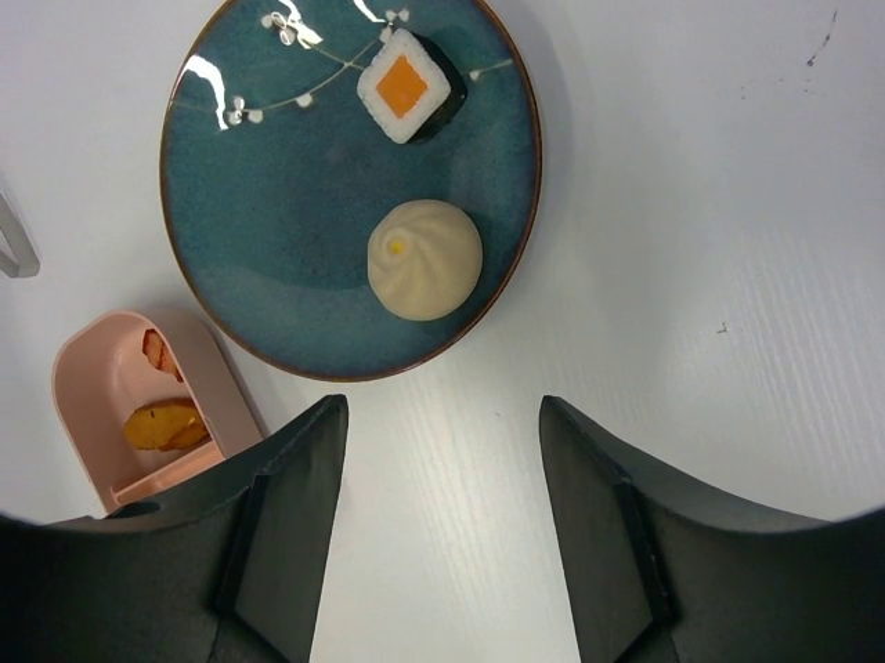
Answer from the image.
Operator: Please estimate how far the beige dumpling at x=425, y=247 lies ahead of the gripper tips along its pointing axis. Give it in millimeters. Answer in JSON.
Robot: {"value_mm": 106}
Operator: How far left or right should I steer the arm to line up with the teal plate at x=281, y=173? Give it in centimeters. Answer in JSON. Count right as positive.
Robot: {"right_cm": -9.1}
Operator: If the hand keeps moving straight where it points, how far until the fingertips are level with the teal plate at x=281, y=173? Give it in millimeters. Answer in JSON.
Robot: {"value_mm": 186}
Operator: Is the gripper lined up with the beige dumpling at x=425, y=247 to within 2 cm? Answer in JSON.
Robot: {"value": false}
